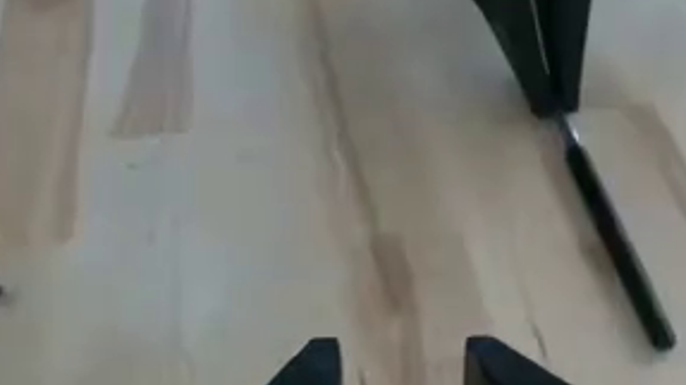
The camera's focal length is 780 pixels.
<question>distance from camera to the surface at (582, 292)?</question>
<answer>0.245 m</answer>
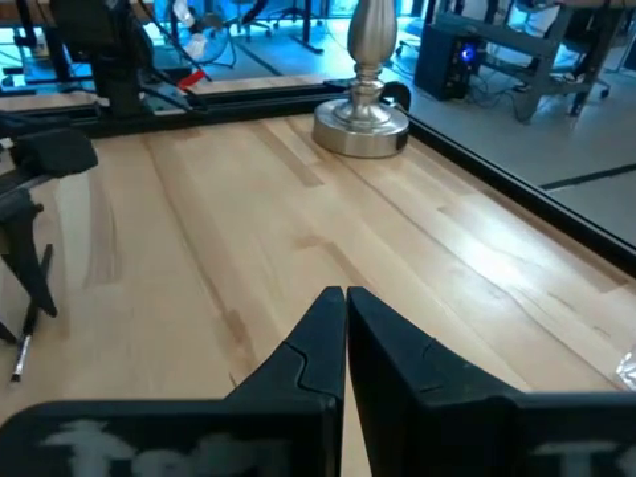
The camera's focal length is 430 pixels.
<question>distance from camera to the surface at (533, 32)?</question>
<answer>3.087 m</answer>
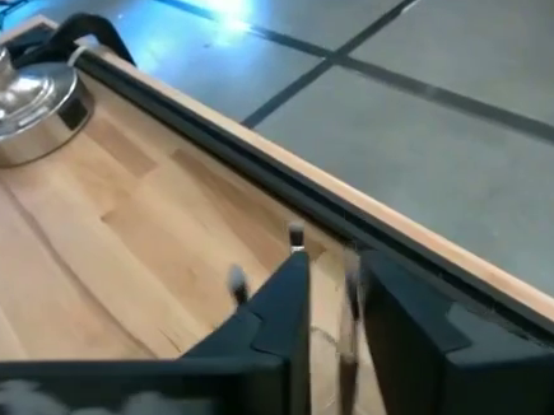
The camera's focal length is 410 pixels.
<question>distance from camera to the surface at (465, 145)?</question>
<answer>1.389 m</answer>
